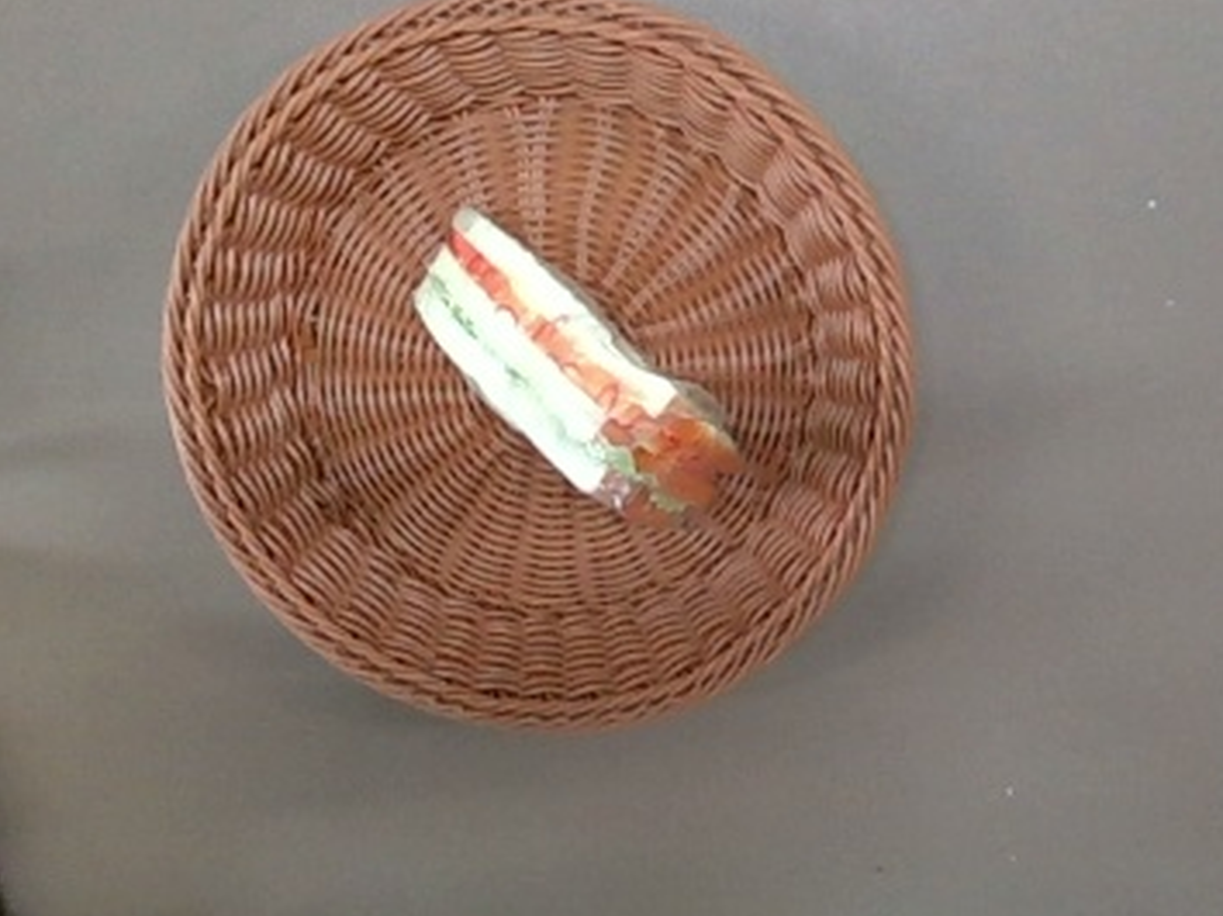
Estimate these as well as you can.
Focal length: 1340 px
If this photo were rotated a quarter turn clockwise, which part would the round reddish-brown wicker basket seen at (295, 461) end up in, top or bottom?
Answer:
top
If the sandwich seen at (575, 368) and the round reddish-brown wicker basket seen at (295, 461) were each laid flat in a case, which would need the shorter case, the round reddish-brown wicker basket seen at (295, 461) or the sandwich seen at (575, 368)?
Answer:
the sandwich
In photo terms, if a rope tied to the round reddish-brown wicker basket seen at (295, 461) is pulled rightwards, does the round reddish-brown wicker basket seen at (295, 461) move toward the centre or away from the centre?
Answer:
toward the centre
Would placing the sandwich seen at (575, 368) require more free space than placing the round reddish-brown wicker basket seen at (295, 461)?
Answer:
no
